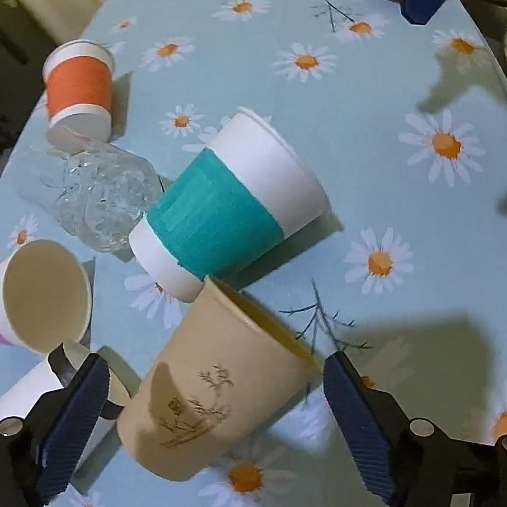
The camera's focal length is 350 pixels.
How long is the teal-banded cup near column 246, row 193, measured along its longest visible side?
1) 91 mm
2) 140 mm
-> 1
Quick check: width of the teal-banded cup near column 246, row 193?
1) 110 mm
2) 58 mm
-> 2
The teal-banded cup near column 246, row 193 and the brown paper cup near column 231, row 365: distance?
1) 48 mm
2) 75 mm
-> 2
